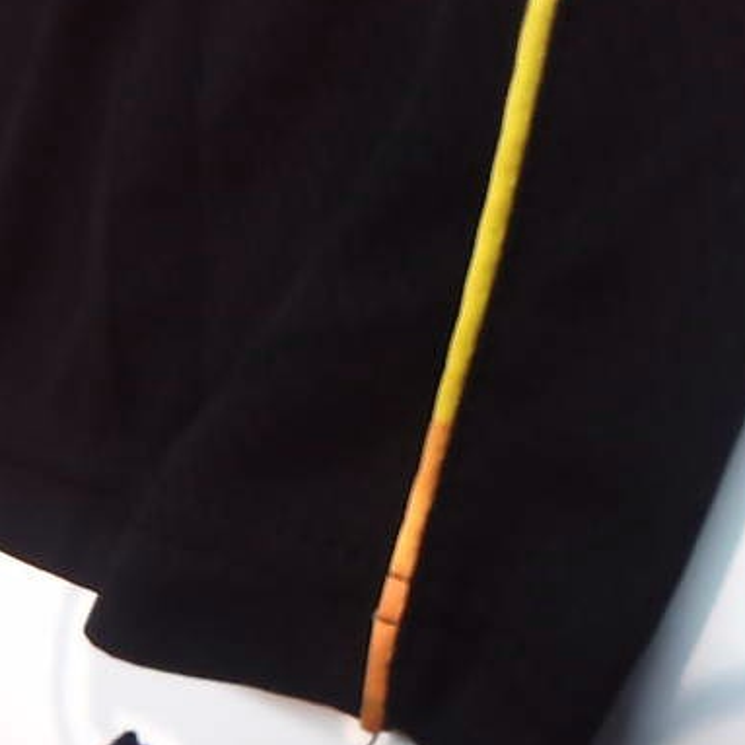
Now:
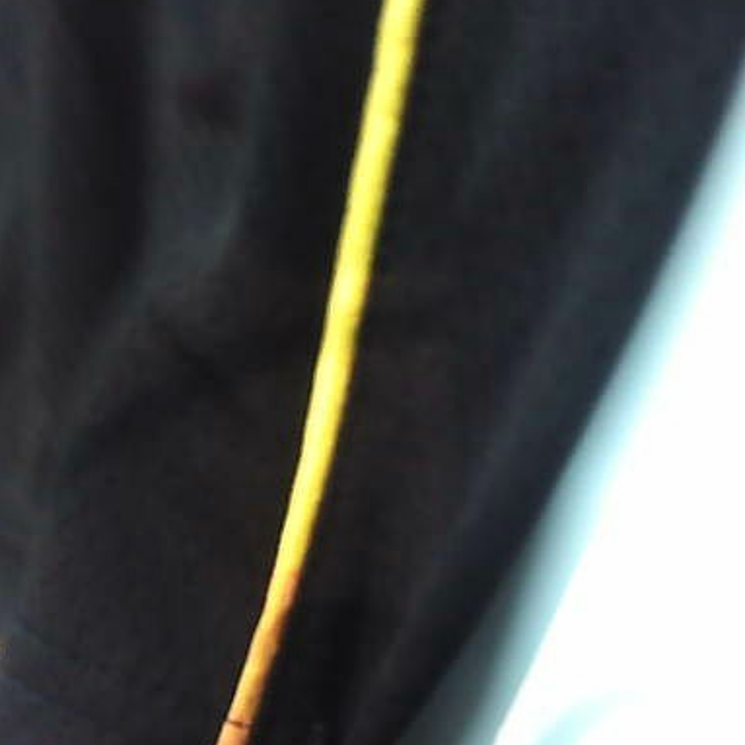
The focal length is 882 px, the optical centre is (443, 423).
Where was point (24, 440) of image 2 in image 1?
[47, 385]
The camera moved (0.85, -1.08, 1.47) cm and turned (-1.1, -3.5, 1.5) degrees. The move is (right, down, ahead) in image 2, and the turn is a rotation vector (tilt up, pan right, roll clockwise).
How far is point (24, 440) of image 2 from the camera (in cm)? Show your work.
In image 1: (47, 385)
Lens distortion: small
With the camera's turn undone = (47, 385) rotated by (1.1, 3.5, -1.5) degrees = (109, 379)
Shift in x = 109 - 24 = 85 px
Pixels from centre = 109 - 443 = -334 px
Depth = (focal length * move right - pixels from centre * move ahead) / shift = (882 * 0.85 - (-334) * 1.47) / 85 = (749.7 - (-490.98)) / 85 = 1240.68 / 85 = 14.6 cm
